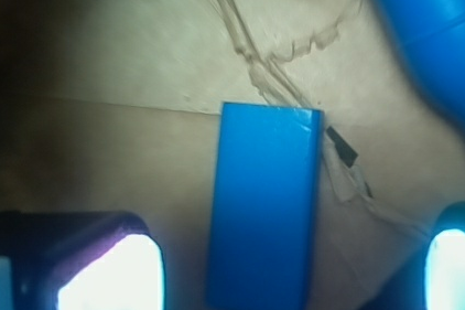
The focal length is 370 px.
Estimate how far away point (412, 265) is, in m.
0.12
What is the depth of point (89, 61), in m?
0.14
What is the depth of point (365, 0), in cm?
12.6
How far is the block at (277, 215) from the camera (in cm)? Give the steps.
Actual size ≈ 3.1 cm
Edge pixels: (213, 210), (313, 218)
Size in pixels = √((313 - 213)² + (218 - 210)²) = 100 px
Depth = focal length · actual size / size in pixels = 370 · 3.1 / 100 = 11.5 cm
